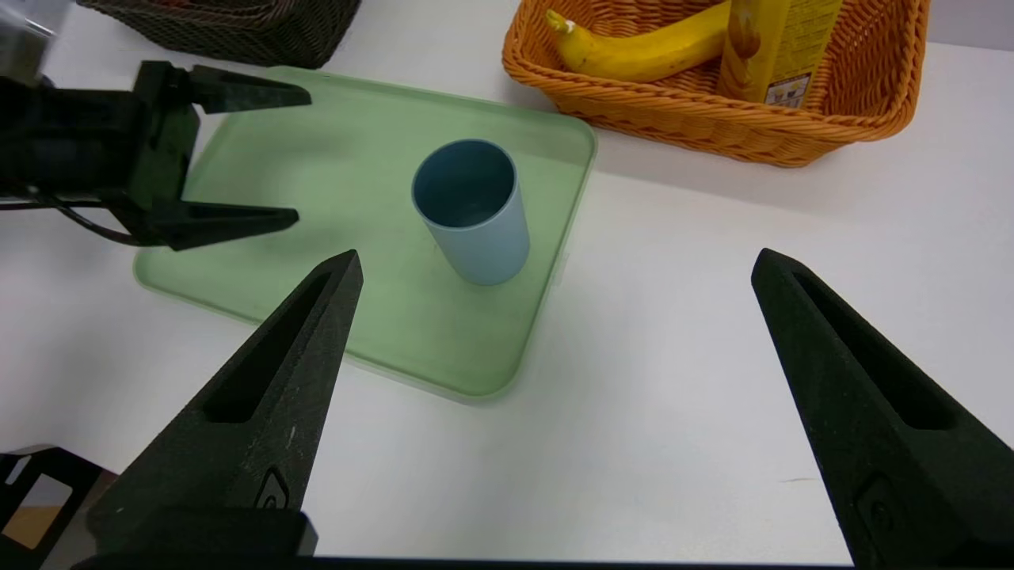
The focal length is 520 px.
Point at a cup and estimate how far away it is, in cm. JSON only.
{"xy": [466, 192], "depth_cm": 39.0}
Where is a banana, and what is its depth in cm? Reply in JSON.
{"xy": [642, 58], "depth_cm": 43.9}
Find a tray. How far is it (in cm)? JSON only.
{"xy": [325, 157], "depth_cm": 49.9}
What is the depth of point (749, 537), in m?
0.327
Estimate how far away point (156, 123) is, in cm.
29.5
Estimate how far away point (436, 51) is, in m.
0.540
